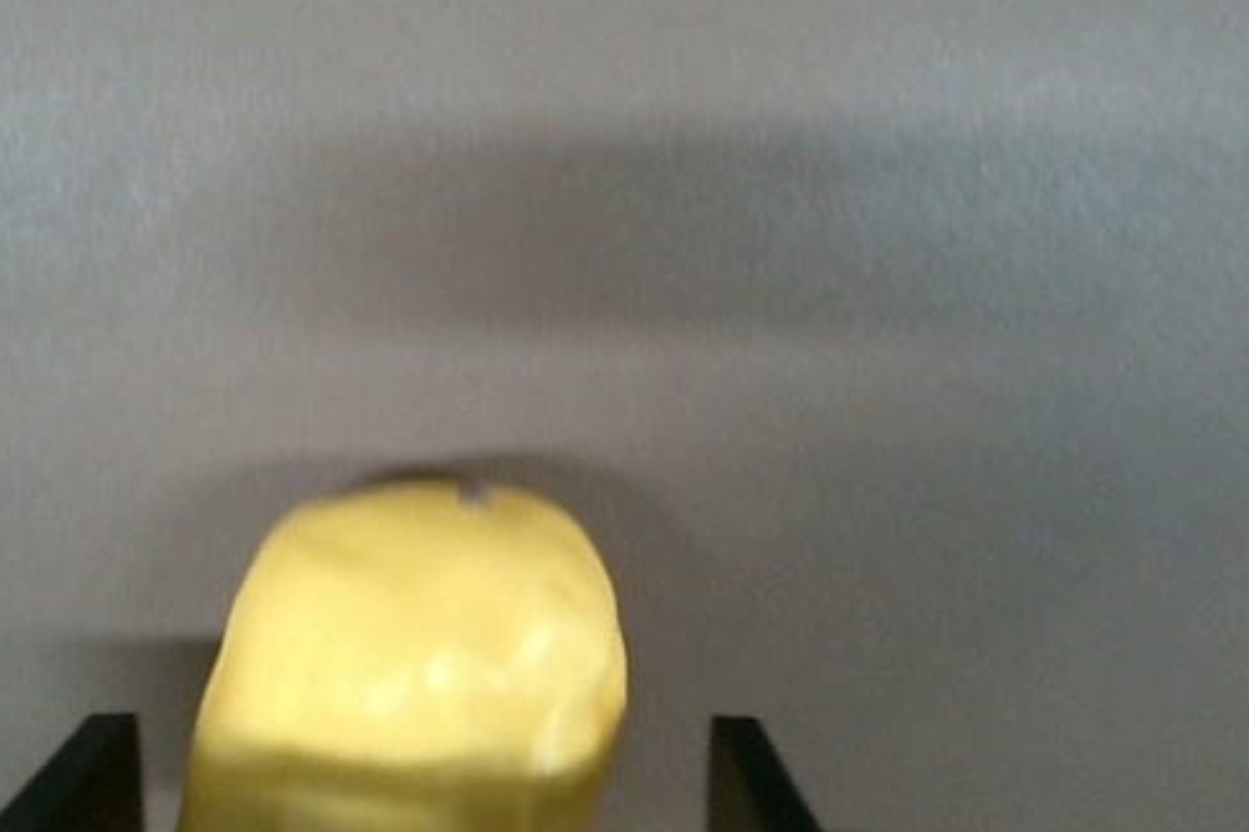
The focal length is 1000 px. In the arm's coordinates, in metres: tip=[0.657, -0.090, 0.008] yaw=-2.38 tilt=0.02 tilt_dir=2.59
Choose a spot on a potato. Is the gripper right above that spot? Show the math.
Potato: at (405, 728)
Where the gripper would land: (426, 782)
Gap right in the image ≈ 0.000 m
Gap up in the image ≈ 0.025 m
Image right, in the arm's axes = (cos(yaw), sin(yaw)) = (cos(-2.38), sin(-2.38)) = (-0.724, -0.690)
Image up, in the arm's axes = (-sin(yaw), cos(yaw)) = (0.690, -0.724)
Move = gap right × image right + gap up × image up = 0.000 × (-0.724, -0.690) + 0.025 × (0.690, -0.724) = (0.017, -0.018) m
Target = tip + move = (0.657, -0.090) + (0.017, -0.018) = (0.674, -0.108) m
Length of the move = √(0.017² + (-0.018)²) = 0.025 m
Lined up (within 0.02 m)? 0.025 ≥ 0.02, so no
